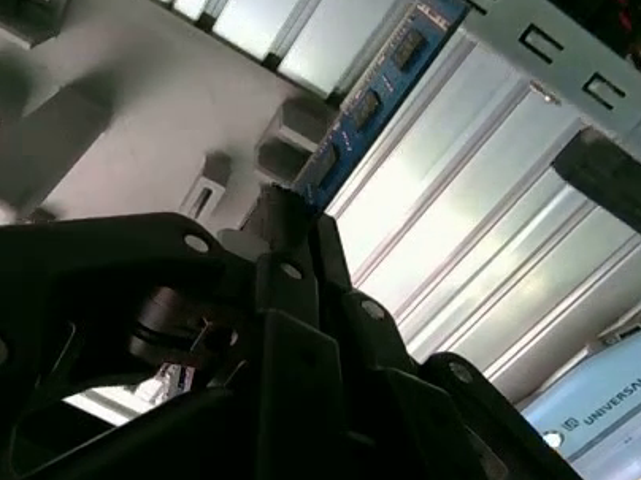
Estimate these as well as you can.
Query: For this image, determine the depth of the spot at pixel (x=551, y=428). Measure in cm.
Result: approximately 41.1 cm
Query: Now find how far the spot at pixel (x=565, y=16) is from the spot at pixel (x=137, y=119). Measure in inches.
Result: approximately 9.3 in
